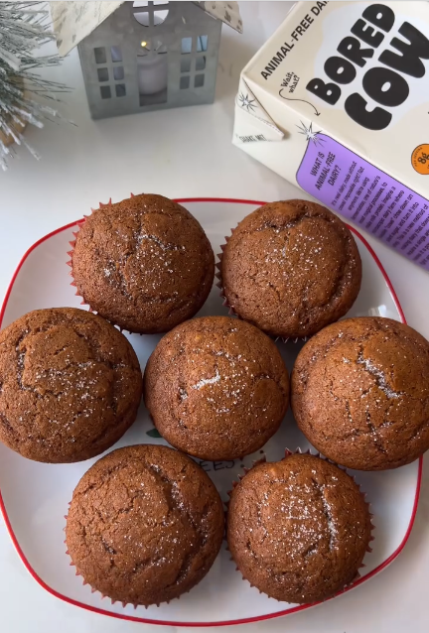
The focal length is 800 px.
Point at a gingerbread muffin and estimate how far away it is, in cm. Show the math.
Position in the image: (145, 524)
Edge pixels: (103, 593), (187, 458)
Size in the image = √((187 - 103)² + (593 - 458)²) = 159 px
Real size ≈ 7.7 cm
Depth = focal length × real size / size in the image = 800 × 7.7 / 159 = 38.7 cm
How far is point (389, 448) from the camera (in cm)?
39.5
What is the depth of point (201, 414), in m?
0.396
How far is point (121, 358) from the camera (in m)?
0.409
